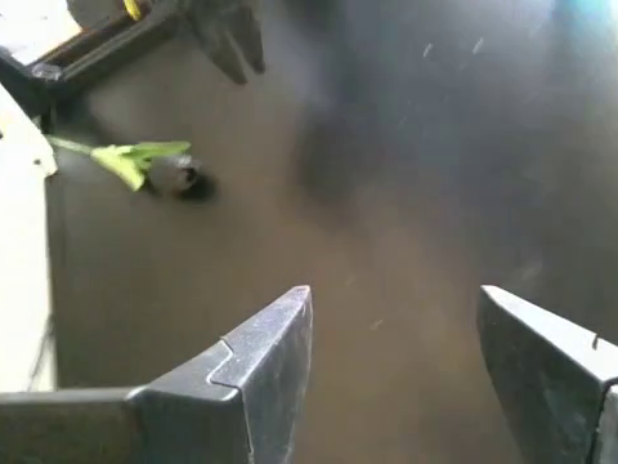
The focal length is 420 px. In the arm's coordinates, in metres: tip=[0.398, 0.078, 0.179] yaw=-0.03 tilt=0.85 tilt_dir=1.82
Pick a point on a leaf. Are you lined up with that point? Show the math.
Leaf: at (108, 155)
Where the gripper would land if it went straight down: (466, 379)
Error right in the picture ≈ -0.330 m
Error up in the picture ≈ 0.220 m
Picture right, in the arm's axes = (cos(yaw), sin(yaw)) = (cos(-0.03), sin(-0.03)) = (1.000, -0.030)
Picture up, in the arm's axes = (-sin(yaw), cos(yaw)) = (0.030, 1.000)
Move = error right × picture right + error up × picture up = -0.330 × (1.000, -0.030) + 0.220 × (0.030, 1.000) = (-0.323, 0.230) m
Goal = tip + move = (0.398, 0.078) + (-0.323, 0.230) = (0.075, 0.308) m
Length of the move = √((-0.323)² + 0.230²) = 0.397 m
Lined up (within 0.02 m)? 0.397 ≥ 0.02, so no
